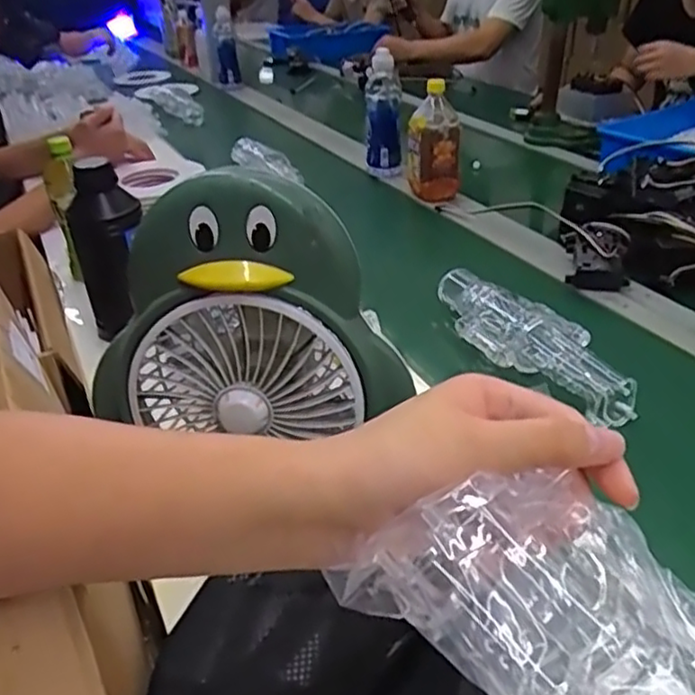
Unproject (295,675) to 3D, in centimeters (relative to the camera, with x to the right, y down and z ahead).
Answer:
(-3.1, 19.8, 40.7)

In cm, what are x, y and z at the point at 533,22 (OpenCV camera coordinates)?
(53.6, -93.8, 194.3)

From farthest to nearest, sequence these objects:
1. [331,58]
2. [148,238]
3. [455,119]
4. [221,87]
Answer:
[331,58], [221,87], [455,119], [148,238]

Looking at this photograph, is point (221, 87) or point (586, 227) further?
point (221, 87)

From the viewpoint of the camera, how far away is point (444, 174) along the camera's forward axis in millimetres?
1159

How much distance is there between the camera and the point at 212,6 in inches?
64.45

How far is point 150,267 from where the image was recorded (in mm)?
496

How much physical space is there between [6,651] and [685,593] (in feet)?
0.922

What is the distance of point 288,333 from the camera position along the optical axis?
19.73 inches

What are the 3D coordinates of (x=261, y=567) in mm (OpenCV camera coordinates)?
(-36, 91, 279)

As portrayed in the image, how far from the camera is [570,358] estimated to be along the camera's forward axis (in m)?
0.710

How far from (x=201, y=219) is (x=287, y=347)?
112mm

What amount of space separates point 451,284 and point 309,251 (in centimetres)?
41.9

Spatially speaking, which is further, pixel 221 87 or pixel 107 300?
pixel 221 87

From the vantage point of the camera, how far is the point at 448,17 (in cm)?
210.5

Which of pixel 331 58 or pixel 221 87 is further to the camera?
pixel 331 58

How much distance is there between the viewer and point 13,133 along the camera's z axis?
5.994 ft

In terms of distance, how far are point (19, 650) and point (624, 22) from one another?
1.793 meters

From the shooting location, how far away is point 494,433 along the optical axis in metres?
0.248

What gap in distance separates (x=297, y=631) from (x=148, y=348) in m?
0.234

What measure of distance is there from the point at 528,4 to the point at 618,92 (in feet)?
2.154

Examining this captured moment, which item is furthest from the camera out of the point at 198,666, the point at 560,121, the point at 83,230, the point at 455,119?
the point at 560,121

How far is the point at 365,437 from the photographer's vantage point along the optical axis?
257 mm
